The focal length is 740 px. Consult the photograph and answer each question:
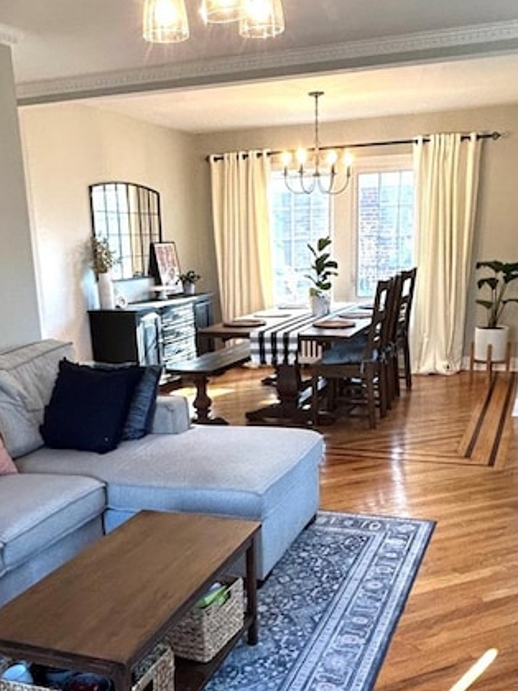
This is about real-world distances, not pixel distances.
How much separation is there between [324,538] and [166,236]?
16.4 ft

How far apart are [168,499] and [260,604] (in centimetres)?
58

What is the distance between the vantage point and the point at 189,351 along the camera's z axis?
7.32m

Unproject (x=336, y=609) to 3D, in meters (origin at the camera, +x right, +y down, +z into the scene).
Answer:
(0.30, 1.03, 2.77)

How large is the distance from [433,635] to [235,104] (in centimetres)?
515

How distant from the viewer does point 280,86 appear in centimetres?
586

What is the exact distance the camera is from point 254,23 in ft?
7.56

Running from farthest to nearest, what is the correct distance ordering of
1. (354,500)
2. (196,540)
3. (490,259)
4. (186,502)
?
(490,259), (354,500), (186,502), (196,540)

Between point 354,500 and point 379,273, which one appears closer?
point 354,500

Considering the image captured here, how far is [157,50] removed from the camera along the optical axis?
4655mm

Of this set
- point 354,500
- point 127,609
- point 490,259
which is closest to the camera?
point 127,609

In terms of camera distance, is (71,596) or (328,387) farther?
(328,387)

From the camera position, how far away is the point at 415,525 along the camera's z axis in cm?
358

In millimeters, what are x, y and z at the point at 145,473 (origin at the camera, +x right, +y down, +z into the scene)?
(-489, 554, 3105)

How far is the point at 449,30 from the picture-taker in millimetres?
4466

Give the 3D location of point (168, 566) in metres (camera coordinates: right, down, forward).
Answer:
(-0.28, 0.67, 2.16)

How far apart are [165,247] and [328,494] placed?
413cm

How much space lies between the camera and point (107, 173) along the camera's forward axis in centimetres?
676

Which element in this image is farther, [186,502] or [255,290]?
[255,290]

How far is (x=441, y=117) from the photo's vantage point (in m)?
7.69

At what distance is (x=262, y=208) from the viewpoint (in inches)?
328

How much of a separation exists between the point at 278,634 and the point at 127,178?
5.35m

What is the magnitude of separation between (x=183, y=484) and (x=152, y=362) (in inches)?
141
